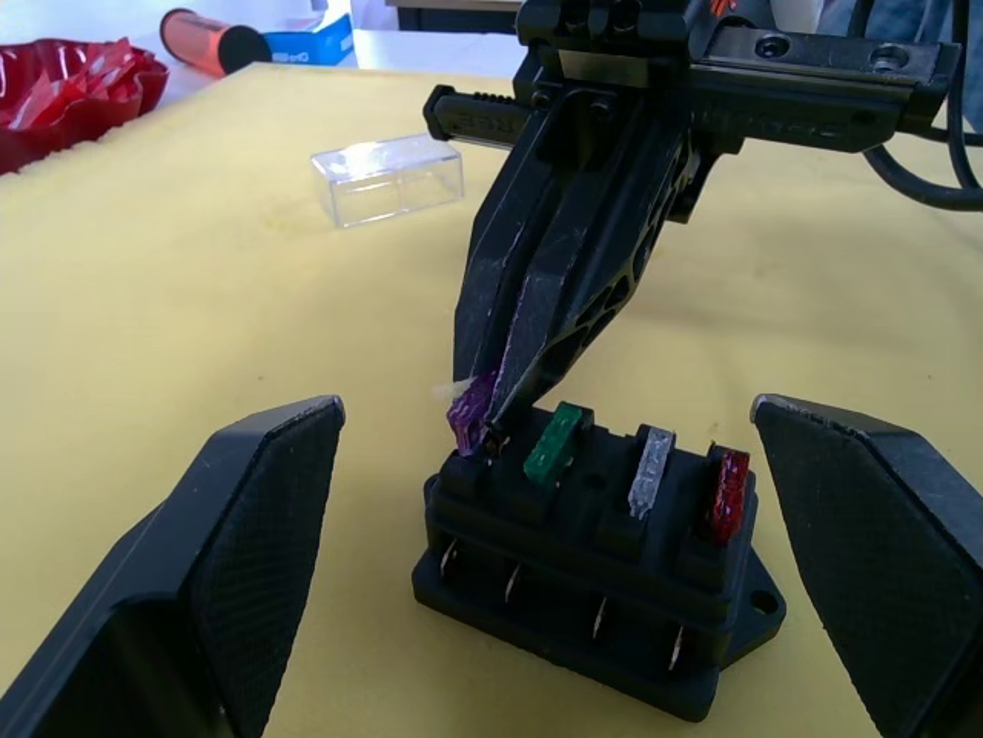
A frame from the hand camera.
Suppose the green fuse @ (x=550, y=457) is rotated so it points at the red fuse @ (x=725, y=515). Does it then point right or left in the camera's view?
right
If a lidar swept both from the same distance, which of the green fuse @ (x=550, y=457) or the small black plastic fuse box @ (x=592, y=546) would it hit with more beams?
the small black plastic fuse box
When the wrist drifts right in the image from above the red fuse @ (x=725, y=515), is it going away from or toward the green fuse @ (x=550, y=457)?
away from
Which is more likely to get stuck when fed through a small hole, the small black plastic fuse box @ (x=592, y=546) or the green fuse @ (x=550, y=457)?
the small black plastic fuse box
